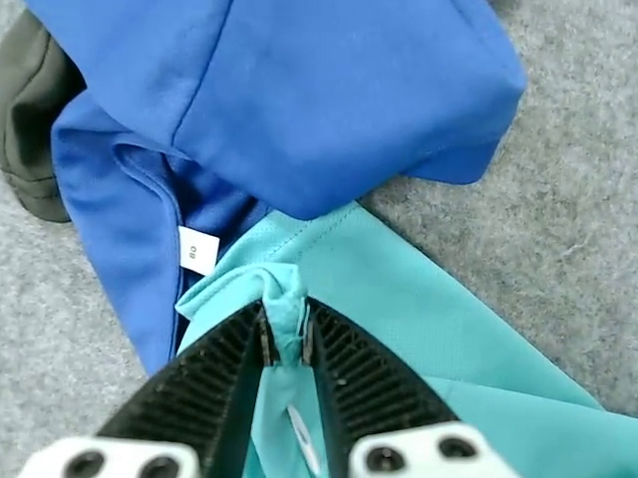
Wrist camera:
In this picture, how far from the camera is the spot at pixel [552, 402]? 15.8 centimeters
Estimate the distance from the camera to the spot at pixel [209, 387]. 9.2 centimeters
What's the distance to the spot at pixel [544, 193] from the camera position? 18.4 centimeters
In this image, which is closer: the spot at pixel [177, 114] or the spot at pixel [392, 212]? the spot at pixel [177, 114]
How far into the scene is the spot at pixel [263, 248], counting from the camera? 15.6 centimeters
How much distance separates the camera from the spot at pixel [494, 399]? 15.9 centimeters
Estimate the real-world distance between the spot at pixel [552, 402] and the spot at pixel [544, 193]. 8.0 centimeters
